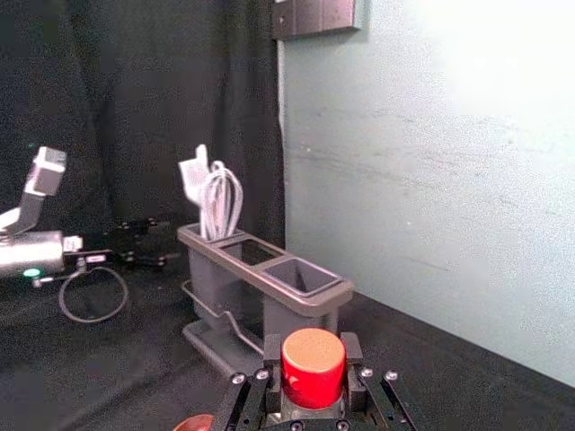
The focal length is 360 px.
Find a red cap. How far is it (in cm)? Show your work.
Pixel: (312, 366)
Edges: (314, 328), (314, 409)
Size in the image = 409 − 328 = 81 px
True size ≈ 3.1 cm
Depth = focal length × true size / size in the image = 360 × 3.1 / 81 = 13.8 cm
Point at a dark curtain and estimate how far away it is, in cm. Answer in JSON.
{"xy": [143, 108], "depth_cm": 88.0}
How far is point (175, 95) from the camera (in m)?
0.91
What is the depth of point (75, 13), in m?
0.74
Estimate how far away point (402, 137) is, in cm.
81.3
